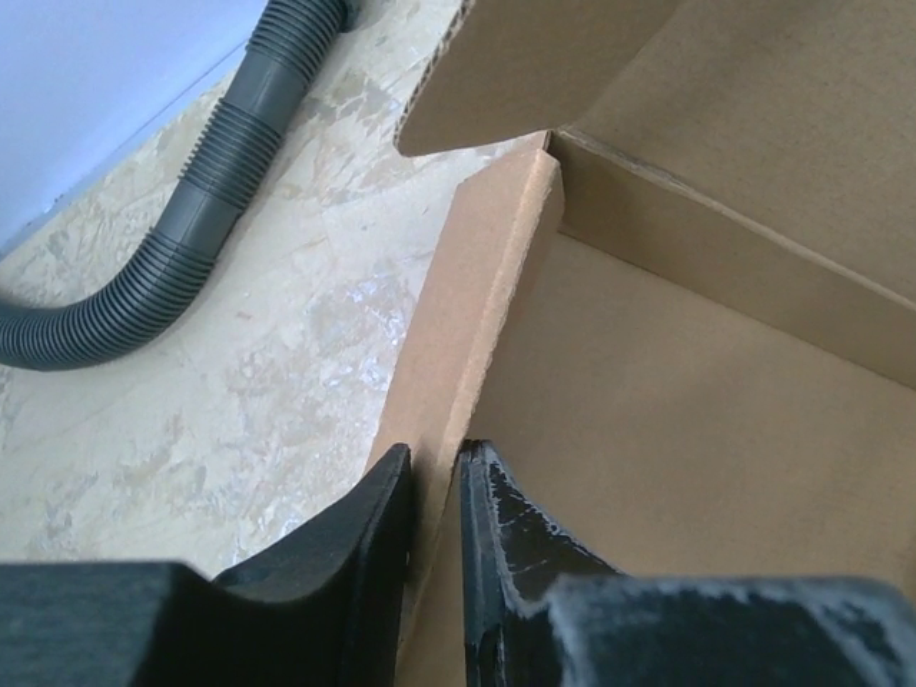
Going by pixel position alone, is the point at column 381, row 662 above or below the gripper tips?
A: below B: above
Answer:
A: below
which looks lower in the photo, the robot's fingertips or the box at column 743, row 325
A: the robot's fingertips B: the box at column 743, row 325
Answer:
A: the robot's fingertips
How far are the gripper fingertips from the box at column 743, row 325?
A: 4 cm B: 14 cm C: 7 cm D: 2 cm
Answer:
B: 14 cm
